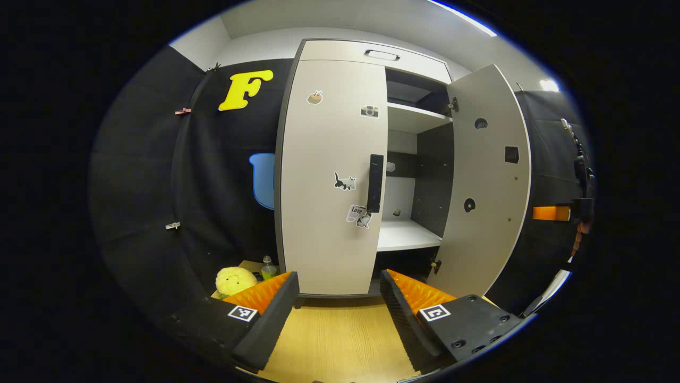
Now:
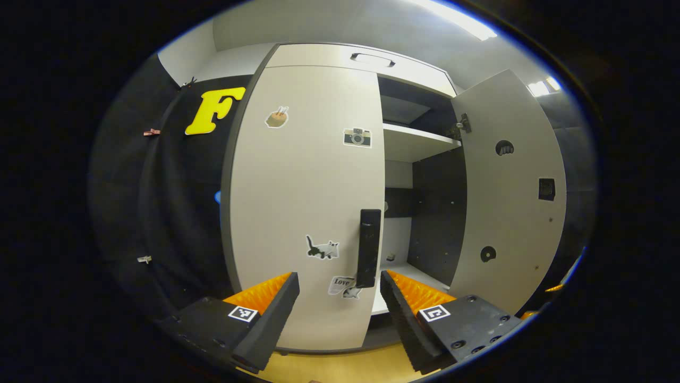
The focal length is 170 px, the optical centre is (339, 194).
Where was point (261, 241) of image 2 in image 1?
[303, 177]
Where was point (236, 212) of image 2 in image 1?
[287, 158]
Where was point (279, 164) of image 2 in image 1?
[317, 127]
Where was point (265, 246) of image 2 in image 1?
[305, 181]
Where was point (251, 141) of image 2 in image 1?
[297, 113]
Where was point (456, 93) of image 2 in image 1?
[451, 81]
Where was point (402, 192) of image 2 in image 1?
[408, 157]
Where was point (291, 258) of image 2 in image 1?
[323, 190]
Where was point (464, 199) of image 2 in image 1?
[453, 162]
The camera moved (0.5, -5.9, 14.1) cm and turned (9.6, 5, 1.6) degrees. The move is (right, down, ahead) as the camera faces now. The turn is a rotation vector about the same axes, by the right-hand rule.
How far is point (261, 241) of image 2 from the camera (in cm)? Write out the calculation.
Match in image 1: (303, 177)
Lens distortion: too large to triangulate
Depth by eye ≈ 23.4 cm
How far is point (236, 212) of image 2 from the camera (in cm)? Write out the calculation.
Match in image 1: (287, 158)
Lens distortion: too large to triangulate
Depth by eye ≈ 22.8 cm
